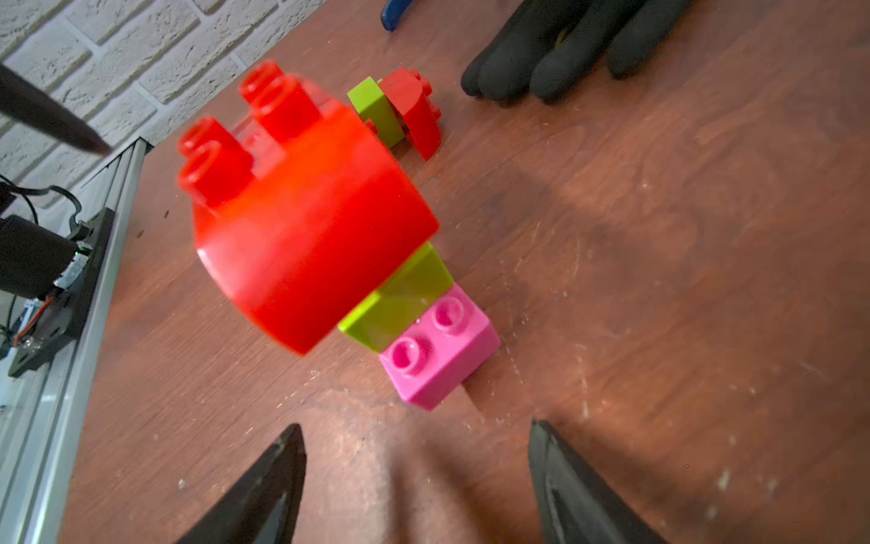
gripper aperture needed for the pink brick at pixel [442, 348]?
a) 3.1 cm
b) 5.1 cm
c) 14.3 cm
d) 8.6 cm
a)

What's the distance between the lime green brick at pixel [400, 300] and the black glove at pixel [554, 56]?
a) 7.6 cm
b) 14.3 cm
b)

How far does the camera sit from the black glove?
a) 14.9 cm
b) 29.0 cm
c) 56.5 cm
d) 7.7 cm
a)

